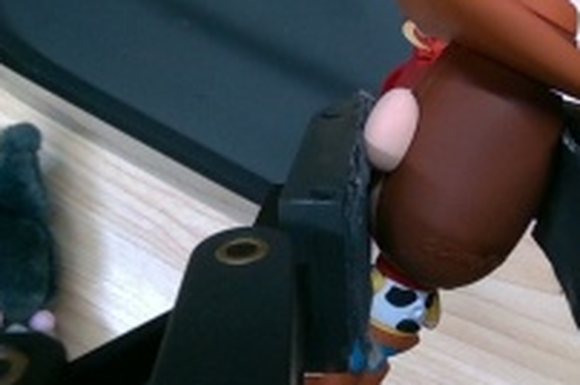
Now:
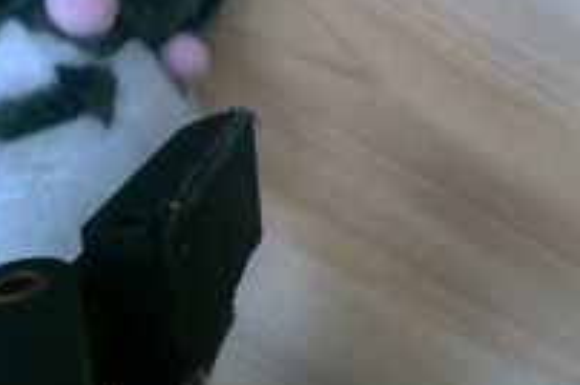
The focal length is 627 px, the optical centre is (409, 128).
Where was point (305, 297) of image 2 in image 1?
out of view
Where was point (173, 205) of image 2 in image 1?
on the gripper
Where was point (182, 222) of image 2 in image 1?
on the gripper
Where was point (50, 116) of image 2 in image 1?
out of view
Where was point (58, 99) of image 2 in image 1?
out of view
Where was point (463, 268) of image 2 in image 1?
out of view
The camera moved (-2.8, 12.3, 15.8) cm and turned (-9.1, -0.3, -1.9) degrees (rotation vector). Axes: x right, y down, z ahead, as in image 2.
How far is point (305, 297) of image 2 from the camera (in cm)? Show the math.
Match in image 1: out of view, so can't triangulate
Estimated depth ~ 14.2 cm
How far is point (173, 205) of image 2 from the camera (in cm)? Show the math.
Match in image 1: it moves with the camera, so can't triangulate
Estimated depth ~ 6.9 cm
